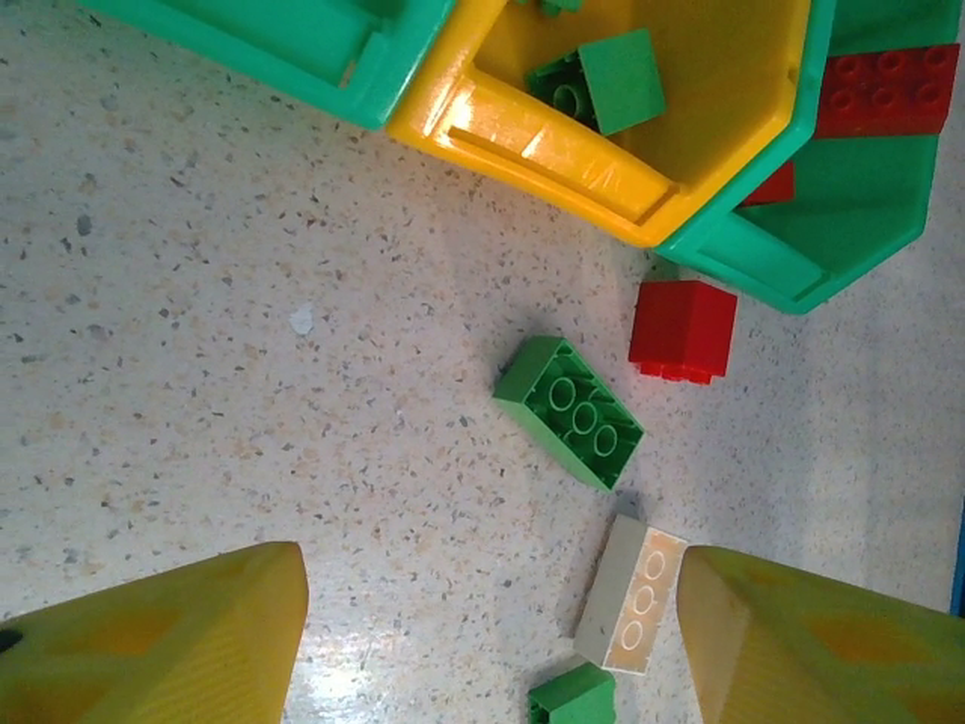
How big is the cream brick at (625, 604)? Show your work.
Physical size ≈ 6.3 cm
Edge pixels: (603, 669), (652, 528)
Apparent size = √((652 - 603)² + (669 - 528)²) = 149 px
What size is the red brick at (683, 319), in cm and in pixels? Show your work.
Physical size ≈ 4.4 cm
Edge pixels: (675, 380), (689, 281)
Apparent size = √((689 - 675)² + (380 - 281)²) = 100 px
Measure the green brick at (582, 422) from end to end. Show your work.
Physical size ≈ 6.8 cm
Edge pixels: (515, 355), (627, 467)
Apparent size = √((627 - 515)² + (467 - 355)²) = 158 px
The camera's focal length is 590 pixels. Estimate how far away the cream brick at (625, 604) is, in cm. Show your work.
Depth = focal length × physical size / apparent size = 590 × 6.3 / 149 = 24.9 cm
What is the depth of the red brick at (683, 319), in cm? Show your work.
Depth = focal length × physical size / apparent size = 590 × 4.4 / 100 = 26.0 cm
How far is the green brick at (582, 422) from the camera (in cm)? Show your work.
Depth = focal length × physical size / apparent size = 590 × 6.8 / 158 = 25.4 cm
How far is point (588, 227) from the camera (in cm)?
25.7
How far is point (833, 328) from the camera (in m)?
0.387
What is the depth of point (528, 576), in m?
0.252
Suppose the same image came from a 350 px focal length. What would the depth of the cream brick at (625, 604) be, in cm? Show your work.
Depth = focal length × physical size / apparent size = 350 × 6.3 / 149 = 14.8 cm
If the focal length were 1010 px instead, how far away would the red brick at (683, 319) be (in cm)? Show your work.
Depth = focal length × physical size / apparent size = 1010 × 4.4 / 100 = 44.4 cm
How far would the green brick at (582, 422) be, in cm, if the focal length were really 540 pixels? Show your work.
Depth = focal length × physical size / apparent size = 540 × 6.8 / 158 = 23.2 cm
